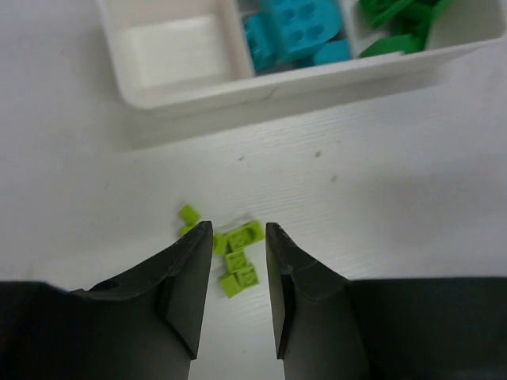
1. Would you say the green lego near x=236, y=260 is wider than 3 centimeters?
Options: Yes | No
No
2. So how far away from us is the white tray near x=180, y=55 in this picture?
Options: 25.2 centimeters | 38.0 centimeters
25.2 centimeters
